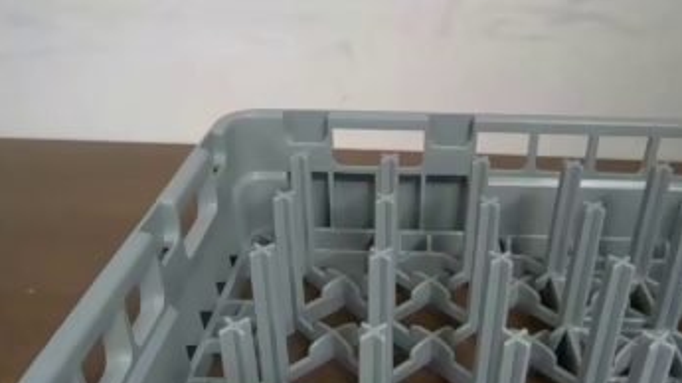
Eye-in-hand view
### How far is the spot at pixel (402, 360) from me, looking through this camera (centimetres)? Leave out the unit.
34.3

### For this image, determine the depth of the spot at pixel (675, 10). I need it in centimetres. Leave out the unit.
53.7

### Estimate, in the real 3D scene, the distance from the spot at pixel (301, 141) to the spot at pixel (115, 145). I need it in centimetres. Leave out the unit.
29.4

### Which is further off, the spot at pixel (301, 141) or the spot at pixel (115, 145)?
spot at pixel (115, 145)

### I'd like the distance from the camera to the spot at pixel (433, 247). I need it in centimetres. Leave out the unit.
42.7

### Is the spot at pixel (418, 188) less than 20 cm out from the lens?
nope

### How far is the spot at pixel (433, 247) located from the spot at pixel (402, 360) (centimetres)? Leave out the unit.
10.4

